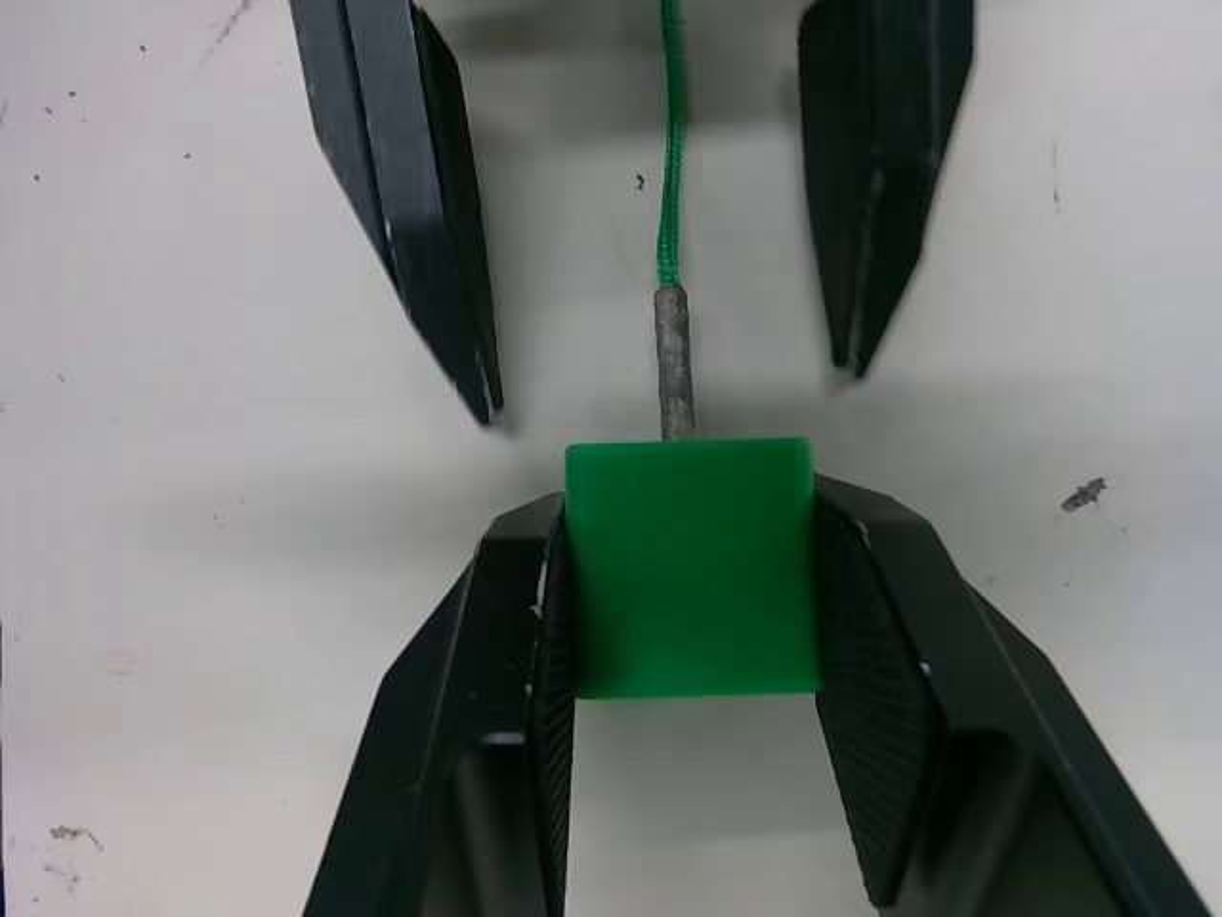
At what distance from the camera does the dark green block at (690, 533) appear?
~81 mm.

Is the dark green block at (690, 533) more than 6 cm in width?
No.

